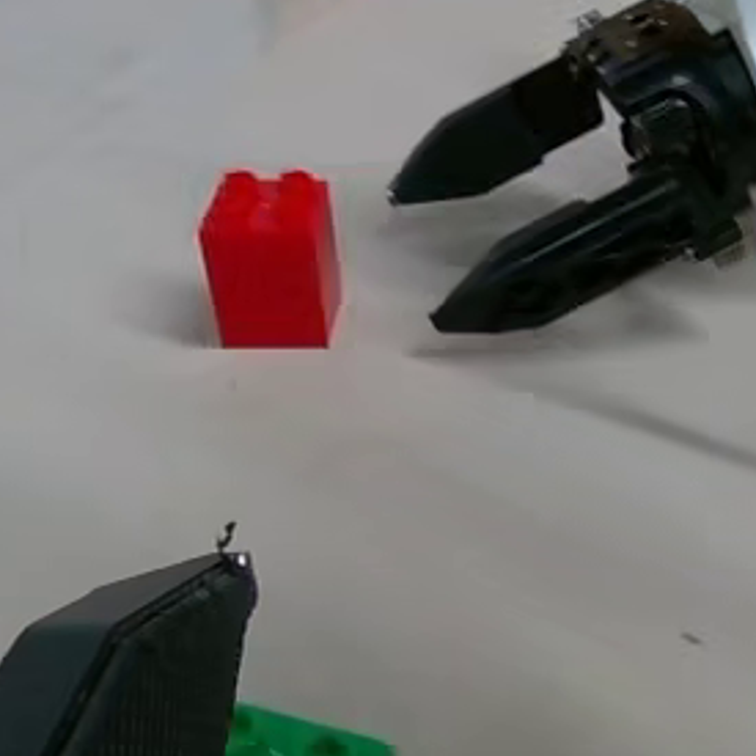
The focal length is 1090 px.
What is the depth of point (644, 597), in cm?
25.0
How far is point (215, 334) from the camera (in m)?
0.33
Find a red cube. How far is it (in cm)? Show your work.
Pixel: (268, 235)
Endpoints: (270, 180), (270, 345)
Size in the image = 345 - 180 = 165 px
Real size ≈ 4.7 cm
Distance = focal length · real size / size in the image = 1090 · 4.7 / 165 = 31.0 cm
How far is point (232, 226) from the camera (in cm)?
29.7
